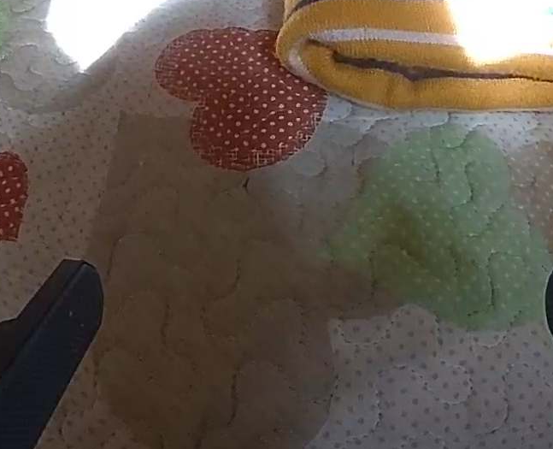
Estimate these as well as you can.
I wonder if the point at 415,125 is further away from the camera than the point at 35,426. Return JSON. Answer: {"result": true}
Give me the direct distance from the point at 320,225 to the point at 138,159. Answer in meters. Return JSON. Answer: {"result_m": 0.080}
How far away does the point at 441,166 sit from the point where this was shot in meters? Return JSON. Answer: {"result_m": 0.214}
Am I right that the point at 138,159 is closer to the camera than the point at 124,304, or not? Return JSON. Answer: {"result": false}
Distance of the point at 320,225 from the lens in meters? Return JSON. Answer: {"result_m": 0.198}
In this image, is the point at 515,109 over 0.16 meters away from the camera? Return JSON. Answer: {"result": true}
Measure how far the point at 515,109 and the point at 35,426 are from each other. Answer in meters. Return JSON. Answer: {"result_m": 0.229}
